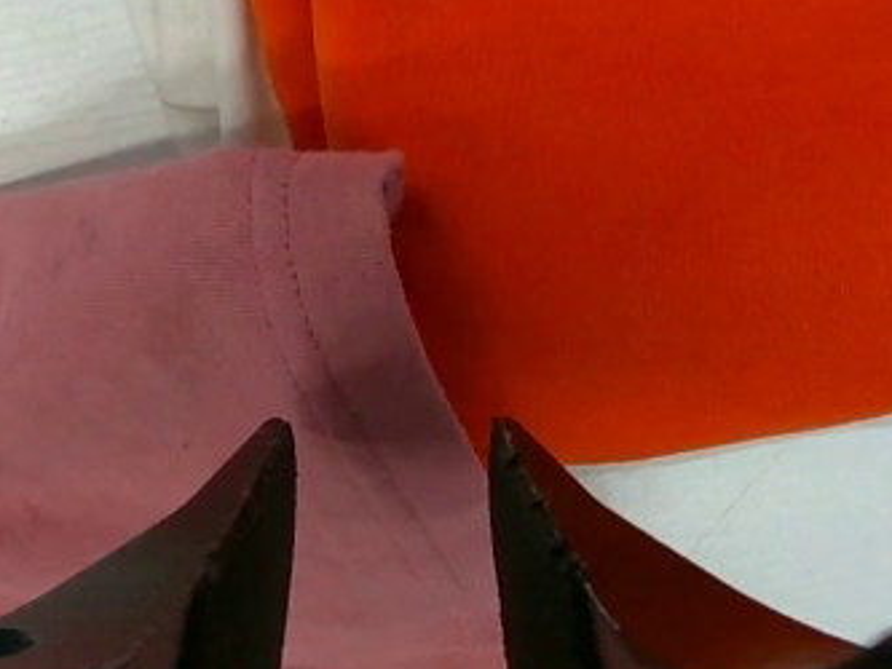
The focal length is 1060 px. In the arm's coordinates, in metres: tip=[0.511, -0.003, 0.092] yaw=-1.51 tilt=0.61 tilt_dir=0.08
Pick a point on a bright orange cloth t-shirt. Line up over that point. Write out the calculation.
Bright orange cloth t-shirt: at (729, 33)
Going straight down, the gripper lands at: (396, 386)
Gap right in the picture ~ 0.050 m
Gap up in the picture ~ 0.052 m
Picture right, in the arm's axes = (cos(yaw), sin(yaw)) = (cos(-1.51), sin(-1.51)) = (0.061, -0.998)
Picture up, in the arm's axes = (-sin(yaw), cos(yaw)) = (0.998, 0.061)
Move = gap right * picture right + gap up * picture up = 0.050 * (0.061, -0.998) + 0.052 * (0.998, 0.061) = (0.055, -0.047) m
New position = tip + move = (0.511, -0.003) + (0.055, -0.047) = (0.566, -0.050) m
Distance to move = sqrt(0.055**2 + (-0.047)**2) = 0.072 m
Lined up to begin with (within 0.02 m)? 0.072 >= 0.02, so no
